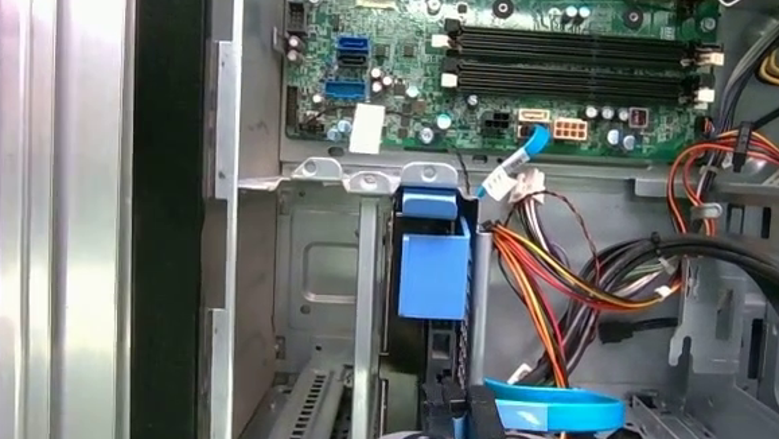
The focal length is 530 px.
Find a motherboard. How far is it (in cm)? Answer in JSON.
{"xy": [458, 2], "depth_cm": 30.3}
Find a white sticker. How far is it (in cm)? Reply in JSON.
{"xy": [365, 139], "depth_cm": 24.3}
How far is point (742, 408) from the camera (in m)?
0.273
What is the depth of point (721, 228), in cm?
29.7
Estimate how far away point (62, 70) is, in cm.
31.5
